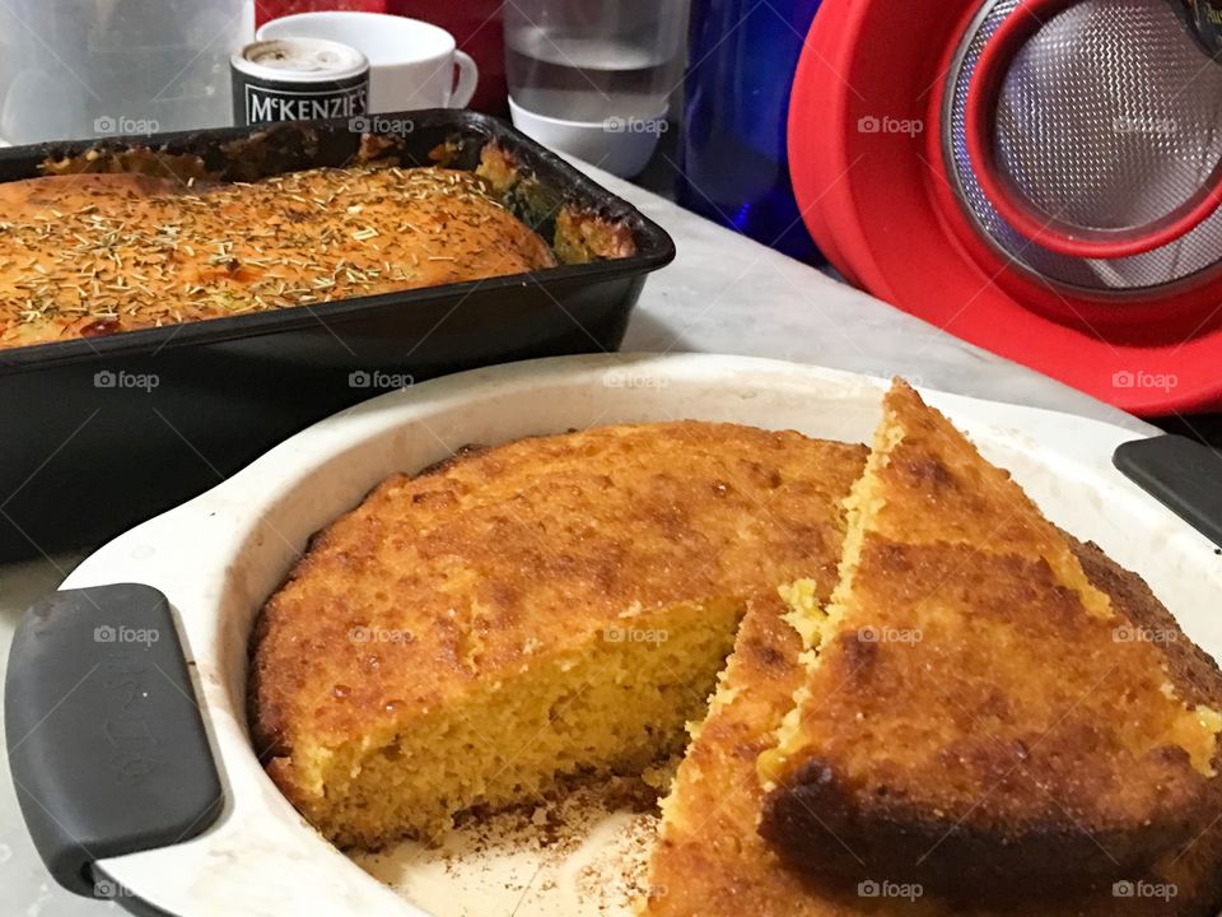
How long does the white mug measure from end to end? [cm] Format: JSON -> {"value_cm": 11.5}
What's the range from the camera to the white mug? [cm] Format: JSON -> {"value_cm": 96.2}
